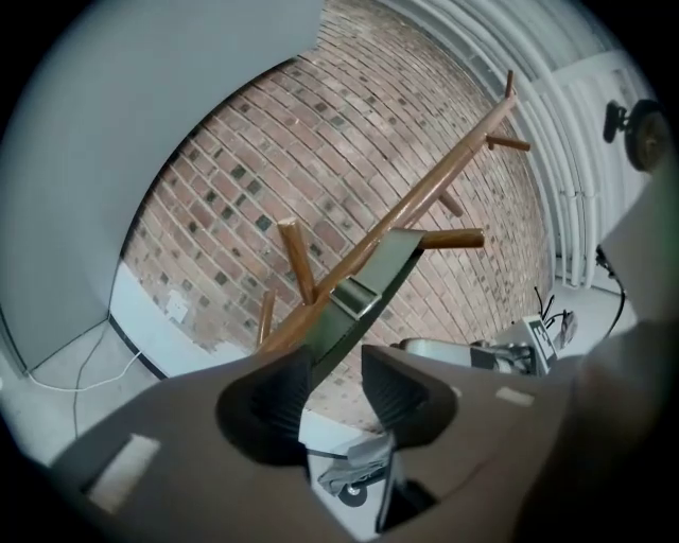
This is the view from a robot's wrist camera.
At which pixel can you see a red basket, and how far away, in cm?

not found

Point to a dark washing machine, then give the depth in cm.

dark washing machine not found

